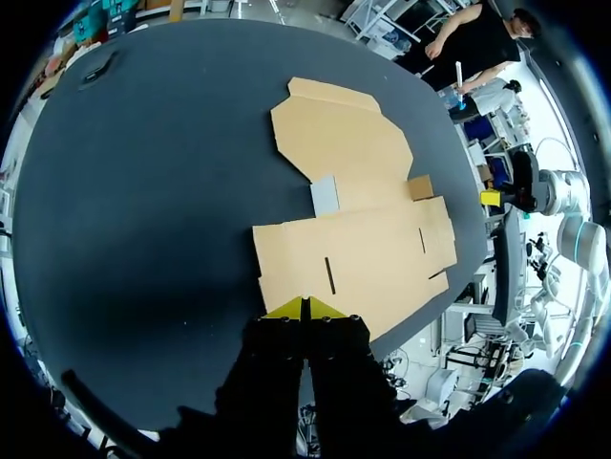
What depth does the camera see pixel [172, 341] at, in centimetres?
approximately 14.1 centimetres
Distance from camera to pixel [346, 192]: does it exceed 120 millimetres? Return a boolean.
true
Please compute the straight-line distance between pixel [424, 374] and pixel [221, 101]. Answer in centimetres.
approximately 238.0 centimetres
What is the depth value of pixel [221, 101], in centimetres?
approximately 20.3 centimetres
